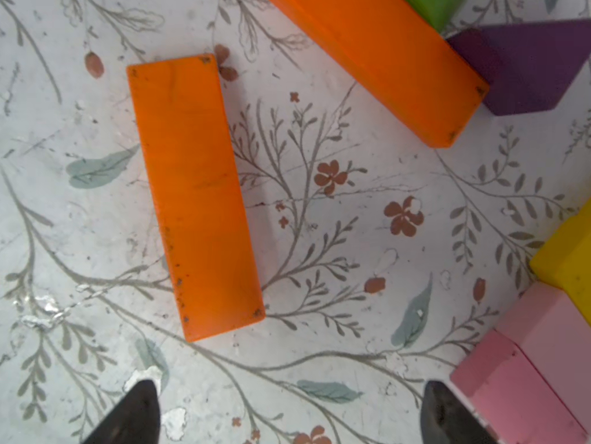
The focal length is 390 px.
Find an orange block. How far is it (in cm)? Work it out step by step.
Position in the image: (194, 198)
Edge pixels: (154, 205), (239, 188)
Apparent size = √((239 − 154)² + (205 − 188)²) = 87 px
Real size ≈ 2.9 cm
Distance from the camera = focal length × real size / apparent size = 390 × 2.9 / 87 = 13.0 cm
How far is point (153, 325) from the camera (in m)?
0.147
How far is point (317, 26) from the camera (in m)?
0.136
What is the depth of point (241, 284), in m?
0.137
